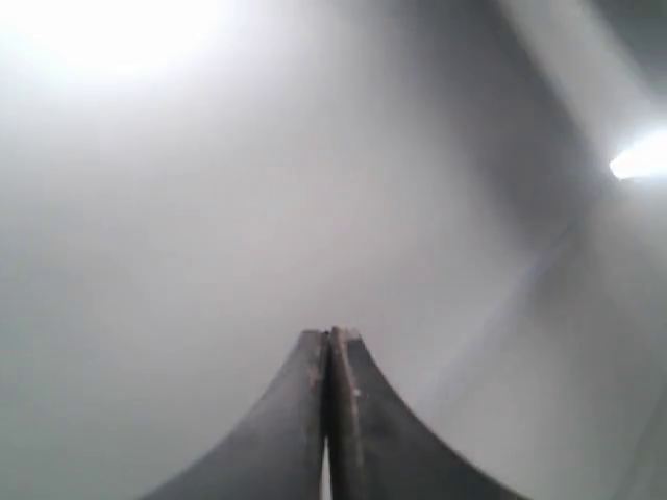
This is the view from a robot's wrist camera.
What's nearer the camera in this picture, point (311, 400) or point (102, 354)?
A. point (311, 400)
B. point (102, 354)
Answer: A
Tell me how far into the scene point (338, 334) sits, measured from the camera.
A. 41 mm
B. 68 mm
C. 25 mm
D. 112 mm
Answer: D
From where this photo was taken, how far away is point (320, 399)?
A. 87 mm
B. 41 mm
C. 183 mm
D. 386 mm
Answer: A
